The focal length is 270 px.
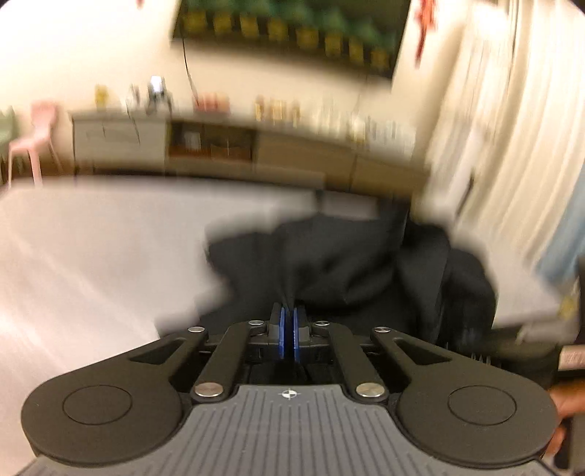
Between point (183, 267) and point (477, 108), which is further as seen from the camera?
point (477, 108)

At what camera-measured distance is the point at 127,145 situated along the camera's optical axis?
4.109 ft

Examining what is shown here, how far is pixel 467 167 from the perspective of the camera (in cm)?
165.4

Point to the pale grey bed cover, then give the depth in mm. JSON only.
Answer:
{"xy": [91, 249], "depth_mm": 294}

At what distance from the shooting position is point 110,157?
1259mm

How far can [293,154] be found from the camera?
1.496 metres

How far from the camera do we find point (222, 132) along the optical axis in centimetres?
155.1

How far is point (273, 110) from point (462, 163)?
54.51 inches

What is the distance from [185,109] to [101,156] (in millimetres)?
566

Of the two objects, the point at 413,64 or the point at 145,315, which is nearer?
the point at 145,315

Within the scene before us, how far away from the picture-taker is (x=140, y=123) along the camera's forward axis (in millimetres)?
1209

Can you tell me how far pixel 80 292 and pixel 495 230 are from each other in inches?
90.99

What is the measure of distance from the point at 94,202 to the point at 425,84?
2242 mm

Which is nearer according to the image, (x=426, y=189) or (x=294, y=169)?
(x=294, y=169)

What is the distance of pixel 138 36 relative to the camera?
3.777 ft

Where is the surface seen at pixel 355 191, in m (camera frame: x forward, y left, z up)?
(1.708, -0.435, 0.341)

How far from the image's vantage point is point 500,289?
44.6cm

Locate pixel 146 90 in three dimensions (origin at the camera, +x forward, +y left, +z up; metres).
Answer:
(1.385, 0.914, 0.992)
